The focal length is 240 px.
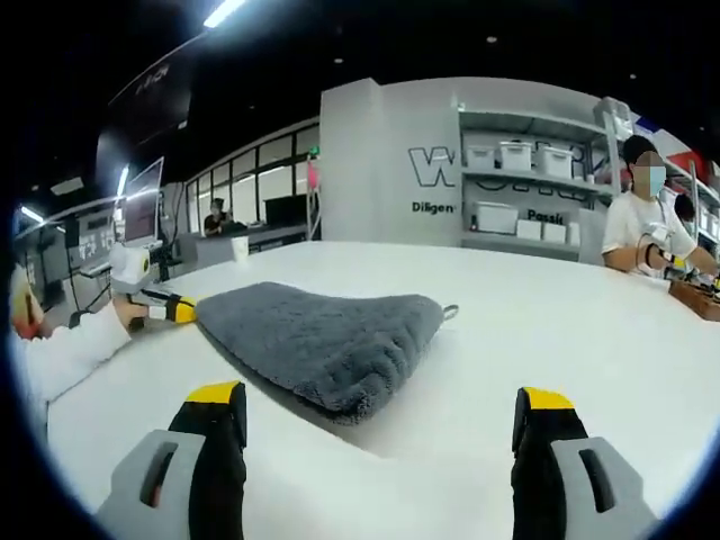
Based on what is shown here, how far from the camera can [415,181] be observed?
8.120ft

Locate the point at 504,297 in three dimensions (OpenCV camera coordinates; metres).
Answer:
(0.247, 0.032, 0.401)

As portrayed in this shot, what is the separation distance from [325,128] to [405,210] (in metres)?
1.483

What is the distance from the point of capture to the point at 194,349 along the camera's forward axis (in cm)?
24.2

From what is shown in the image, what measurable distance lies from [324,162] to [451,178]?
5.058ft

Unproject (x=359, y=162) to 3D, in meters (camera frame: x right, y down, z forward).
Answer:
(-0.164, -1.384, 2.540)

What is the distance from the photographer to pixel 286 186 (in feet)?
12.357

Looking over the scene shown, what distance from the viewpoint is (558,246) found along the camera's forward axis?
1.575m

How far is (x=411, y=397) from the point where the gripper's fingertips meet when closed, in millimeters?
80

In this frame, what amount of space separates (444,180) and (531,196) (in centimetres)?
97.6

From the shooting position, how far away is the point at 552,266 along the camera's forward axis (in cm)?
65.1

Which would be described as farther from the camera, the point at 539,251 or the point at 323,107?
the point at 323,107

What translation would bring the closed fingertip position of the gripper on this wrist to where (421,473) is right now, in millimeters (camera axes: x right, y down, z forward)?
(20, 69, -13)

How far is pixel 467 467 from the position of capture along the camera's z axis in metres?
0.113

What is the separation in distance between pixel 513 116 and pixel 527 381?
2.217 metres

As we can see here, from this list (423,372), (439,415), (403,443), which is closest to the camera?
(403,443)

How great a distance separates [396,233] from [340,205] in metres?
0.768

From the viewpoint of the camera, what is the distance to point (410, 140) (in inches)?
92.15

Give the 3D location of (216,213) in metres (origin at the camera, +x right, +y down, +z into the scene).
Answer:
(-2.120, -0.916, 2.617)

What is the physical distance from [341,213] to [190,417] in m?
2.895

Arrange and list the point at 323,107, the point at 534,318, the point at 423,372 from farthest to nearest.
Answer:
the point at 323,107 > the point at 534,318 > the point at 423,372

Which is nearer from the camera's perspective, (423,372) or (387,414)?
(387,414)

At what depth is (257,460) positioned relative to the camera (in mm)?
116

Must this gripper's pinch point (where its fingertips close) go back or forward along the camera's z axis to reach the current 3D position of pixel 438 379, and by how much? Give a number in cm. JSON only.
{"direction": "forward", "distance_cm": 8.2}

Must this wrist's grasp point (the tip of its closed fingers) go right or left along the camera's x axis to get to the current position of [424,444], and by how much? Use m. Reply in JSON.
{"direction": "right", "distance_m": 0.025}

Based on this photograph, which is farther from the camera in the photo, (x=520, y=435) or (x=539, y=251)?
(x=539, y=251)

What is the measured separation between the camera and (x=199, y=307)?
0.320 meters
